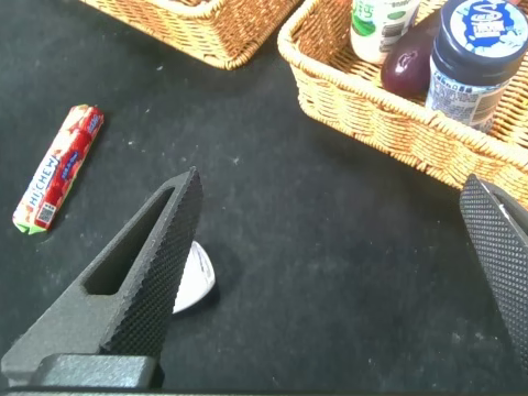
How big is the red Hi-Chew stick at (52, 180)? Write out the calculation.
Physical size ≈ 13.3 cm
Edge pixels: (25, 232), (93, 106)
Size in pixels = √((93 - 25)² + (232 - 106)²) = 143 px
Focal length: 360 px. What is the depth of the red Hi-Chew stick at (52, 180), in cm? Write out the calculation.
Depth = focal length × physical size / size in pixels = 360 × 13.3 / 143 = 33.5 cm
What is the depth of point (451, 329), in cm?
21.8
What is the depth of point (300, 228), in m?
0.268
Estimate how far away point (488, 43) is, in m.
0.186
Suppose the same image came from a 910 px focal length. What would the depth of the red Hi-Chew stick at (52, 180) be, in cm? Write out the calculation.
Depth = focal length × physical size / size in pixels = 910 × 13.3 / 143 = 84.6 cm
